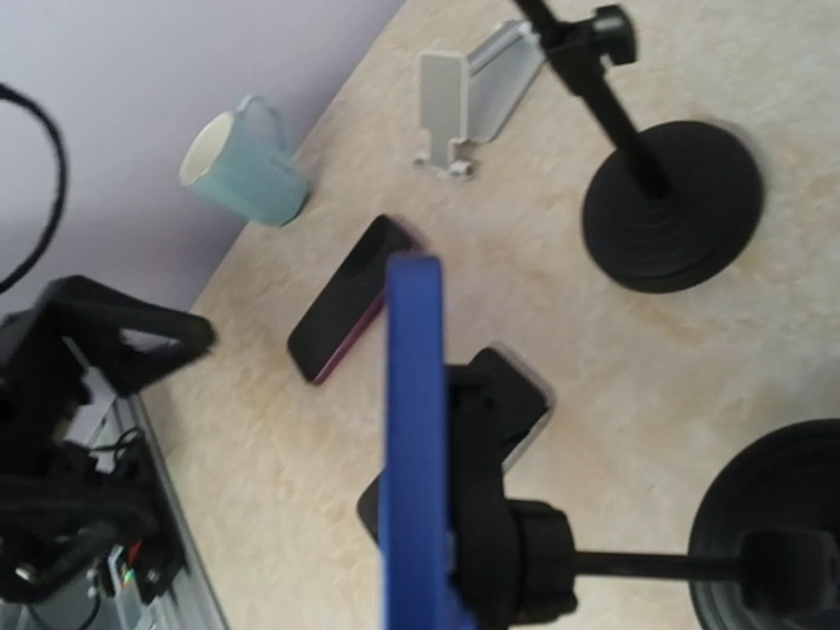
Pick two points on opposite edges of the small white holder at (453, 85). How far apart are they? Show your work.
Actual size: about 8.4 cm
Edge pixels: (420, 59), (509, 116)
Size in pixels = sqrt((509 - 420)^2 + (116 - 59)^2) = 106 px
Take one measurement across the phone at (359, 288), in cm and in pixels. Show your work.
Actual size: about 14.4 cm
Edge pixels: (300, 370), (403, 228)
Size in pixels = sqrt((403 - 300)^2 + (370 - 228)^2) = 175 px
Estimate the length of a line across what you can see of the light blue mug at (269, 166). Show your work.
Actual size: about 12.6 cm
Edge pixels: (202, 130), (310, 189)
Size in pixels = sqrt((310 - 202)^2 + (189 - 130)^2) = 123 px
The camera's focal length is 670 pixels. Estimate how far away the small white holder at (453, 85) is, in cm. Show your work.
Depth = focal length * actual size / size in pixels = 670 * 8.4 / 106 = 53.1 cm
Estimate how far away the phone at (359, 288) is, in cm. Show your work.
Depth = focal length * actual size / size in pixels = 670 * 14.4 / 175 = 55.1 cm
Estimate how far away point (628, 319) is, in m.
0.37
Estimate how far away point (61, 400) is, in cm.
29.7
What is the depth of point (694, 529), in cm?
26.4
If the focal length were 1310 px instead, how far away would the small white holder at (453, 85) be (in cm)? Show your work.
Depth = focal length * actual size / size in pixels = 1310 * 8.4 / 106 = 103.8 cm
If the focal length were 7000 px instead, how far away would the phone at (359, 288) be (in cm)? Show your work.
Depth = focal length * actual size / size in pixels = 7000 * 14.4 / 175 = 576.0 cm
